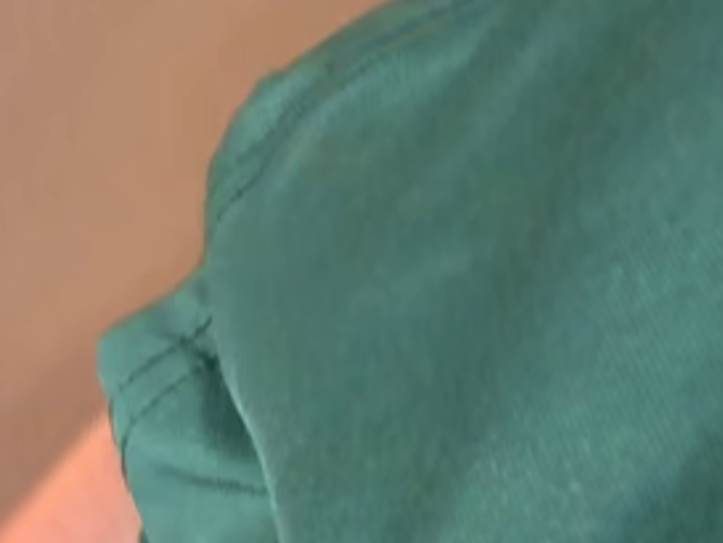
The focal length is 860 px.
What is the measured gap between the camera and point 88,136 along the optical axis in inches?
14.52

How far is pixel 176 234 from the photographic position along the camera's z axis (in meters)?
0.44

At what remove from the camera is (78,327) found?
443mm

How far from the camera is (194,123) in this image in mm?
401

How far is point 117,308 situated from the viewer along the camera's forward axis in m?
0.45

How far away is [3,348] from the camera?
0.42 m

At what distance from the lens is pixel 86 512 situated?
0.49 m

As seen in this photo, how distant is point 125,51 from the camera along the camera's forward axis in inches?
13.82

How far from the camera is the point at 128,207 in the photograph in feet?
1.34

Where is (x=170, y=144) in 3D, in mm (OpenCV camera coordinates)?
(-87, -59, 401)
